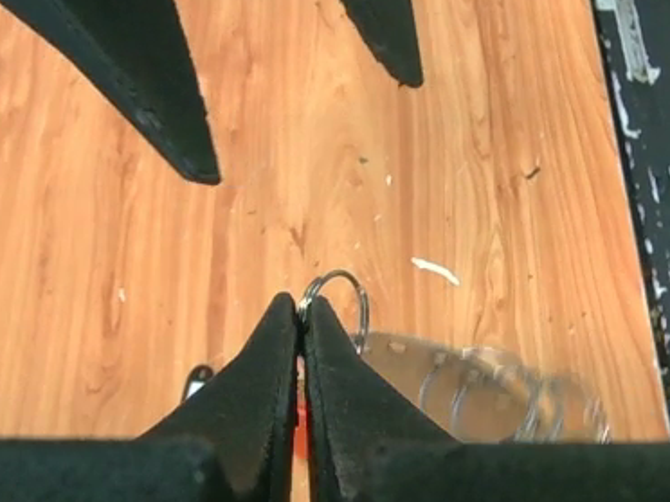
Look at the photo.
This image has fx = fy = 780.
the surface at (2, 114) depth ... 72.8 centimetres.
lens-to-surface at (281, 179) distance ... 53.8 centimetres.
the surface at (346, 134) z-depth ... 52.5 centimetres.
estimated depth of the surface at (65, 229) ... 62.5 centimetres.
the surface at (552, 425) distance to camera ... 40.0 centimetres.
distance camera to the surface at (537, 353) ... 41.6 centimetres.
depth reading for the surface at (353, 420) ... 8.7 centimetres.
